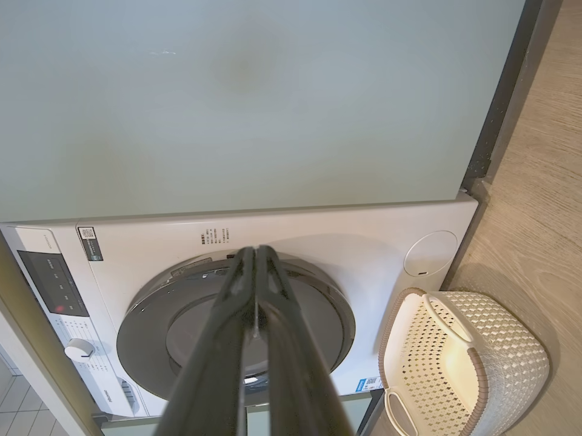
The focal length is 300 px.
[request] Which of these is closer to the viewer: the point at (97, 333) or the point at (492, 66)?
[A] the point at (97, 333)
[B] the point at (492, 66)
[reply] B
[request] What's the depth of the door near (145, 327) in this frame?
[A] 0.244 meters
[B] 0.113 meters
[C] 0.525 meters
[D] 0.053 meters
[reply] C
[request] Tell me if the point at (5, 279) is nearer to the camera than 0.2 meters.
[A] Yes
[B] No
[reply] B
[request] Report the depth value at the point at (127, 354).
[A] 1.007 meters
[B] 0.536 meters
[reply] B
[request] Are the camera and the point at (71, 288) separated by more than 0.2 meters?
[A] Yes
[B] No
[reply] A
